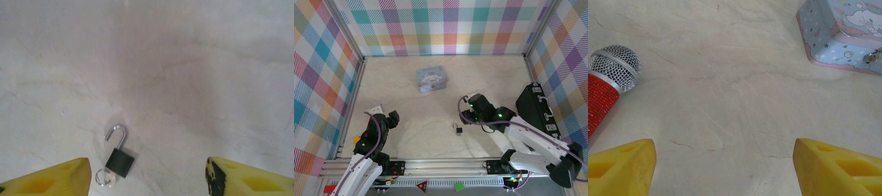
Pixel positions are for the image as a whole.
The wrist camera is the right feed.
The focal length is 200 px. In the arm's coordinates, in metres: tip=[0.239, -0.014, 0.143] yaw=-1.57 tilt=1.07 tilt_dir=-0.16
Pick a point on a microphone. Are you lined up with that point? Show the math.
Microphone: pixel (598, 94)
Going straight down, the gripper lands at: (688, 181)
Gap right in the picture ≈ -0.093 m
Gap up in the picture ≈ 0.065 m
Picture right, in the arm's axes = (cos(yaw), sin(yaw)) = (cos(-1.57), sin(-1.57)) = (0.001, -1.000)
Picture up, in the arm's axes = (-sin(yaw), cos(yaw)) = (1.000, 0.001)
Move = gap right × picture right + gap up × picture up = -0.093 × (0.001, -1.000) + 0.065 × (1.000, 0.001) = (0.065, 0.093) m
Goal = tip + move = (0.239, -0.014) + (0.065, 0.093) = (0.304, 0.079) m
Distance to move = √(0.065² + 0.093²) = 0.113 m
Lined up (within 0.02 m)? 0.113 ≥ 0.02, so no
